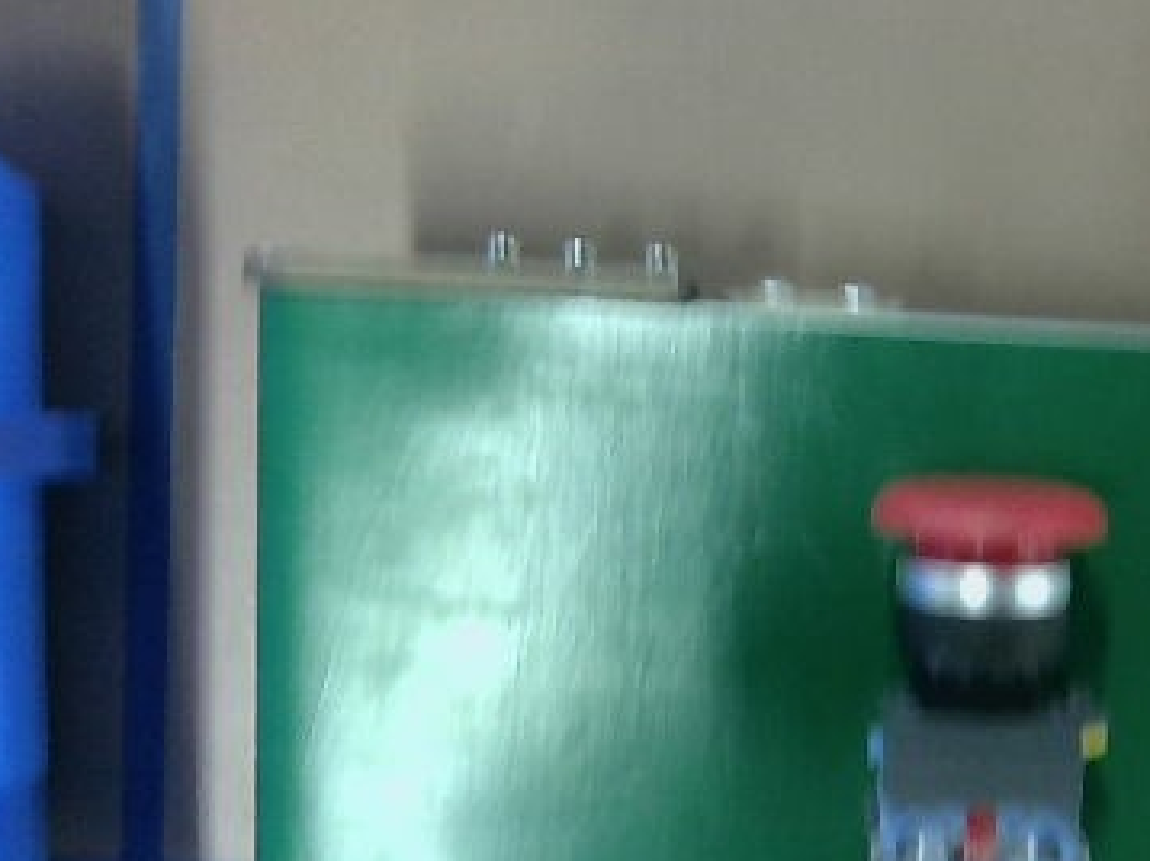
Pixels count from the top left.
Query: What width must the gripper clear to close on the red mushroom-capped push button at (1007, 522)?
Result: 1.6 cm
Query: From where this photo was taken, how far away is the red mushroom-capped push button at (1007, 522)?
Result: 26.4 cm
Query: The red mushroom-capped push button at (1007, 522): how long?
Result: 4.2 cm
